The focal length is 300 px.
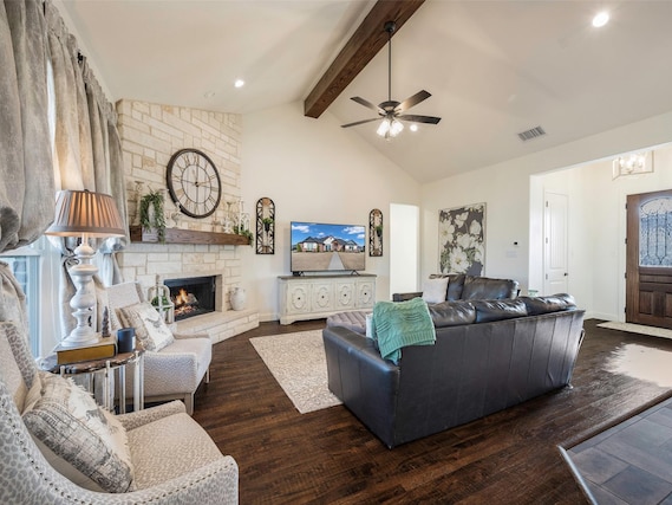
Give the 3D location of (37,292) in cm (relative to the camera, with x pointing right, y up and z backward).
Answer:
(-205, -28, -210)

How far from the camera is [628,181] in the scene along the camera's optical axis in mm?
5498

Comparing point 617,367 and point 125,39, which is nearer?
point 125,39

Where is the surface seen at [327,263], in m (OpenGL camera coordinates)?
(-0.16, -0.21, -5.88)

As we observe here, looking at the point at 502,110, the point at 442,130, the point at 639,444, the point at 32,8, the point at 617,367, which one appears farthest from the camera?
the point at 442,130

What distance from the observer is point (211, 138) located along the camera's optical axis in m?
4.64

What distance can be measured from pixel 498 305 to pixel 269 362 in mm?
2442

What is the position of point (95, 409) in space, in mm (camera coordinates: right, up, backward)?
(-887, -578, -1127)

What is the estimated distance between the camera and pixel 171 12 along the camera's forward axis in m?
2.53

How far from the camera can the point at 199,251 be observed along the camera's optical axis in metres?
4.44

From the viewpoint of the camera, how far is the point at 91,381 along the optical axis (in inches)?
71.4

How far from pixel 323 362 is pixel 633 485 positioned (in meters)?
2.51

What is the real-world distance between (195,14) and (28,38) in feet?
5.02

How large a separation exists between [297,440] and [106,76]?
151 inches

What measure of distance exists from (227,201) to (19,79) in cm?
352

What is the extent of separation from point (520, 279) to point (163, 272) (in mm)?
5380

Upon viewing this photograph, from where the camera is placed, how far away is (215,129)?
471 cm

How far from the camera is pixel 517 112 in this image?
435cm

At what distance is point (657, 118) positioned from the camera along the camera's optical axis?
3.59 metres

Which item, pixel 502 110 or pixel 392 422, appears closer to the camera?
pixel 392 422

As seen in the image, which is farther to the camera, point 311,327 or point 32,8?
point 311,327

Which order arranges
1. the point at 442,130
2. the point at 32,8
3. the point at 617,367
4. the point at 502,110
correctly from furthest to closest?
the point at 442,130, the point at 502,110, the point at 617,367, the point at 32,8

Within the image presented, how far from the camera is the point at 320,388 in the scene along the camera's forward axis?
2.80 meters
